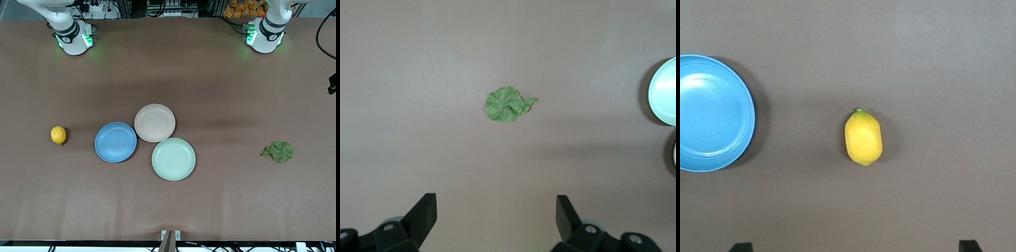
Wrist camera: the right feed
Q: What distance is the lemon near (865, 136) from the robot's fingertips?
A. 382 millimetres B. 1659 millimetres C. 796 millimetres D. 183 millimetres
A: A
